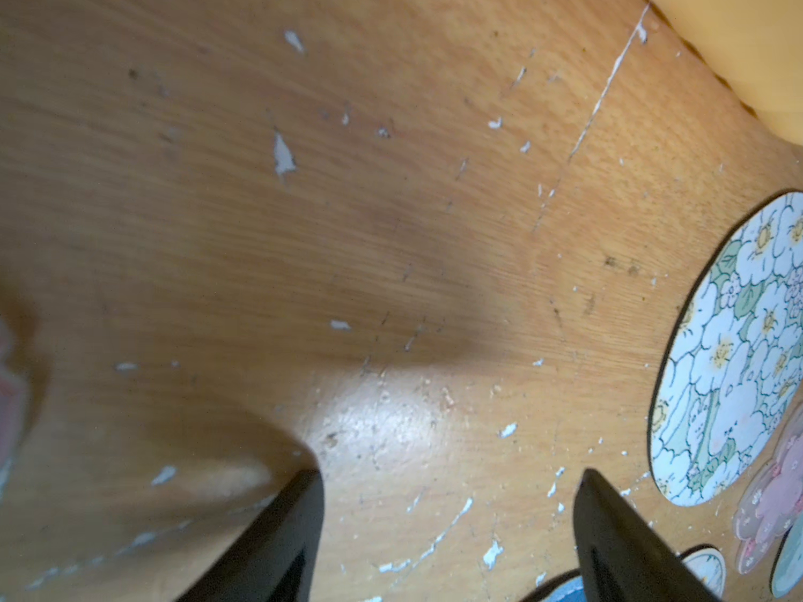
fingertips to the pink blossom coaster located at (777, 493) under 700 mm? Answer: Yes
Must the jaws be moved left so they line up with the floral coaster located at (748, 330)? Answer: No
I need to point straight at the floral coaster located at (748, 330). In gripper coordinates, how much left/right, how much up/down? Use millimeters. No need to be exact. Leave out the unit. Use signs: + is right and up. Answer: [179, -28]
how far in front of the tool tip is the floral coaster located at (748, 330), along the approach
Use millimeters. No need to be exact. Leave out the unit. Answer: 107
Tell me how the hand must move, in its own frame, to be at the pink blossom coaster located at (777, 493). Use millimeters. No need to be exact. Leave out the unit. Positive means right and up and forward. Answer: [295, -204, 134]
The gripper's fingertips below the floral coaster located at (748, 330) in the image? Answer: Yes
